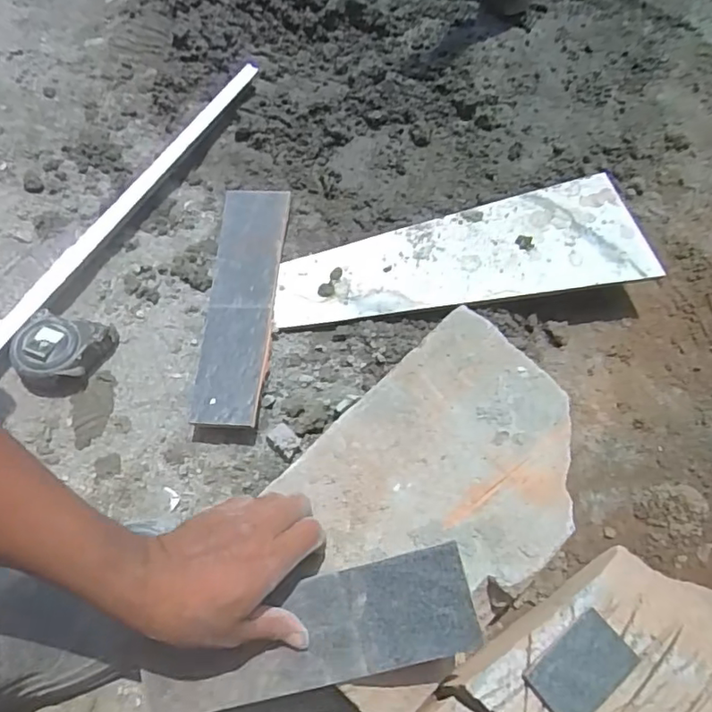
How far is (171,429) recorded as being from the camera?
1.807 feet

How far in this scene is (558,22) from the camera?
83.3 centimetres

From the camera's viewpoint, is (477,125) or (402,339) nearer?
(402,339)

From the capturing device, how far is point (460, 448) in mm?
471

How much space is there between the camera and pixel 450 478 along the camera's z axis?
1.508 feet

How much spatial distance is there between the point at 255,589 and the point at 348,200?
1.511 ft

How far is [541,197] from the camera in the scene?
63.0 centimetres

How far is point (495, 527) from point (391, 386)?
0.14 m

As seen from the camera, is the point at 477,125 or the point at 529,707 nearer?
the point at 529,707

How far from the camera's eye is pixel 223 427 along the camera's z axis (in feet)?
1.74

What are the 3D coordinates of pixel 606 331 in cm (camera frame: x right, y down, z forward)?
(27.1, -2.7, 61.5)

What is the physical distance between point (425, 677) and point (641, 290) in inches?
18.24

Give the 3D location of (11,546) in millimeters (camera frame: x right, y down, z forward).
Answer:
(-180, 99, 297)

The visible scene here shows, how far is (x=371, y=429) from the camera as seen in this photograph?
47.6cm

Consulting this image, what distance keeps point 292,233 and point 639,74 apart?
52.8 cm

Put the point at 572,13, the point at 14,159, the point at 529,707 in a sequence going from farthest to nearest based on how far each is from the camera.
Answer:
the point at 572,13
the point at 14,159
the point at 529,707

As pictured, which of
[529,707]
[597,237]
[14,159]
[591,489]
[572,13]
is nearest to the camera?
[529,707]

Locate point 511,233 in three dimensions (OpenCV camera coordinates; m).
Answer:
(0.167, -0.133, 0.612)

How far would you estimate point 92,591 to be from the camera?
31.7cm

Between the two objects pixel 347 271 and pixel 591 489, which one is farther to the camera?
pixel 347 271

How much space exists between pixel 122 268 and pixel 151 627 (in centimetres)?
41.2

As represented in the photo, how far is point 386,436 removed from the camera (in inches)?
18.71

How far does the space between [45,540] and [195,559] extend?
8.8 centimetres
